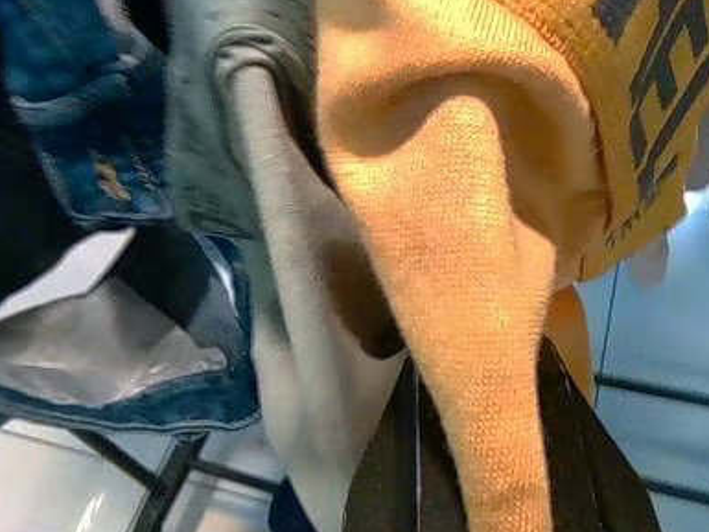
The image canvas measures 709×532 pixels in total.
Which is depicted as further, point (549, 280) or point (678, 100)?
point (678, 100)

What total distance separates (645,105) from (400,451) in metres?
0.06

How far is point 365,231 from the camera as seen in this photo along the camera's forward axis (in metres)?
0.08

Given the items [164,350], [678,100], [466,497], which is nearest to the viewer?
[466,497]

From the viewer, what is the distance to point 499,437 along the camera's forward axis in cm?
6.8

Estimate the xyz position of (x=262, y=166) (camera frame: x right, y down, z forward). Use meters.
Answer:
(-0.012, -0.013, 0.097)

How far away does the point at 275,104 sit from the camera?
0.325ft

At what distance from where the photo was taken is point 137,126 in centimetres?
30.6

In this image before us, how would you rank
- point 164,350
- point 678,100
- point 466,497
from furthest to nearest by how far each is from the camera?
point 164,350 > point 678,100 > point 466,497

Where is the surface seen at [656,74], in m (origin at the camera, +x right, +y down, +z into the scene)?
(0.043, -0.027, 0.102)

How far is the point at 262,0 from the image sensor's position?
0.11m

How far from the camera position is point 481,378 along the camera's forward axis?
0.07m

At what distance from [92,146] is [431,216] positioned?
269mm

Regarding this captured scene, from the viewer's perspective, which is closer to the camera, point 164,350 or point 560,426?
point 560,426

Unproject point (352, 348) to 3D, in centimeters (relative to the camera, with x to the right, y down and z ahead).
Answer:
(0.0, 1.1, 9.7)

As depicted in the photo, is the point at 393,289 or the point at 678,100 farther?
the point at 678,100

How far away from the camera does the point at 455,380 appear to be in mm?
71

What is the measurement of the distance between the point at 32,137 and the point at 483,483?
0.29m

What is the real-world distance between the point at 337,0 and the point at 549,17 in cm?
2.4

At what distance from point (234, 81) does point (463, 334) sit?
51mm

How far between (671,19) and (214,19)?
0.07 m

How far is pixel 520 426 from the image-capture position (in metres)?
0.07

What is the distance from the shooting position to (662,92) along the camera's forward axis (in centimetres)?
10.8
